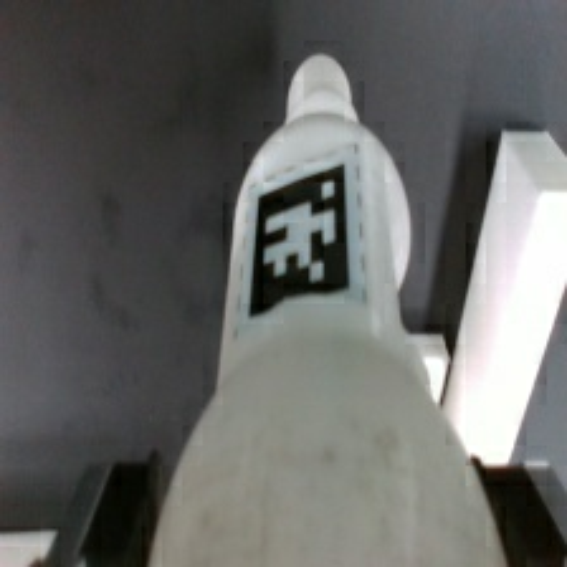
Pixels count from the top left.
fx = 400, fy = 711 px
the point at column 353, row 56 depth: 16 cm
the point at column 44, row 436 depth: 22 cm
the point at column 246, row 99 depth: 16 cm
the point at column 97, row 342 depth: 20 cm
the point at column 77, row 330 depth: 19 cm
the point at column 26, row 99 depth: 15 cm
